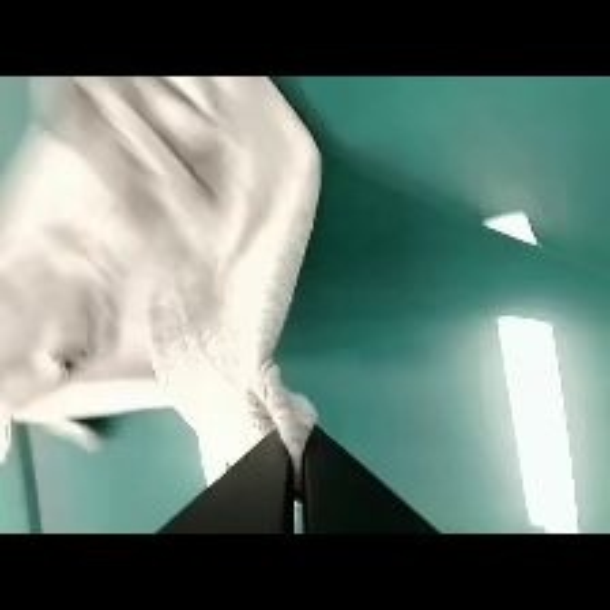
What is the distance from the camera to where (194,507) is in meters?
0.11

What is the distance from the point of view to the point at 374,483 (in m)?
0.12

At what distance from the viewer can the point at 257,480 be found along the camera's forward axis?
0.12 m

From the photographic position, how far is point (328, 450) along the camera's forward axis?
0.14m

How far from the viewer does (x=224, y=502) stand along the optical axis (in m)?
0.12

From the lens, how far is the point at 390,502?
0.12 metres

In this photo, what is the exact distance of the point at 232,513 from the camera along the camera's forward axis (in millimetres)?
111
